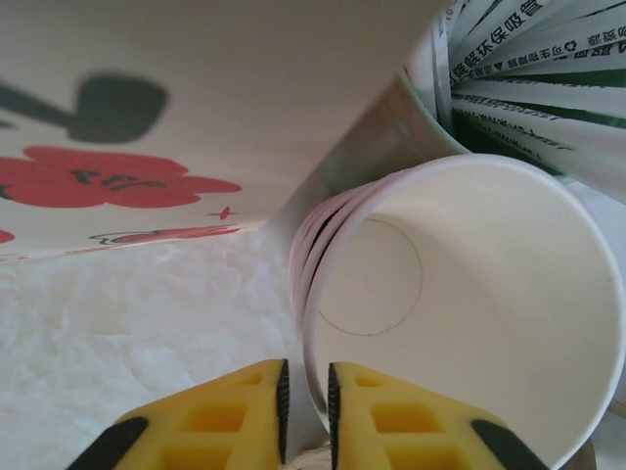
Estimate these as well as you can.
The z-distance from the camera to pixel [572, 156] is 11.1 centimeters.
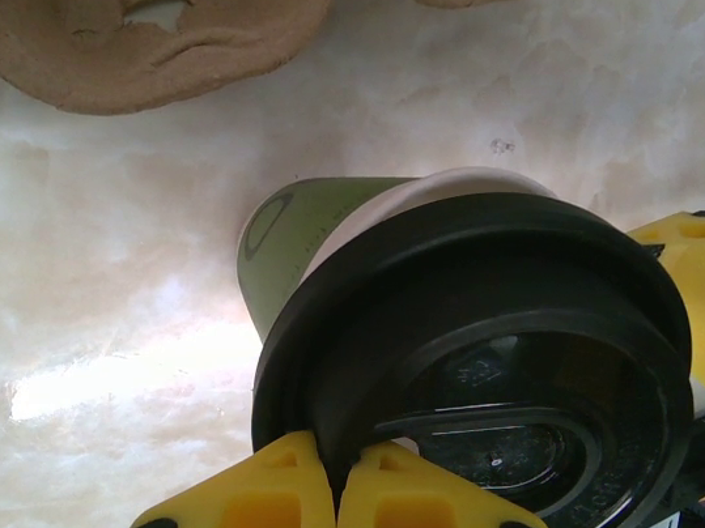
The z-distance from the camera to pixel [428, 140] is 22.8 centimeters.
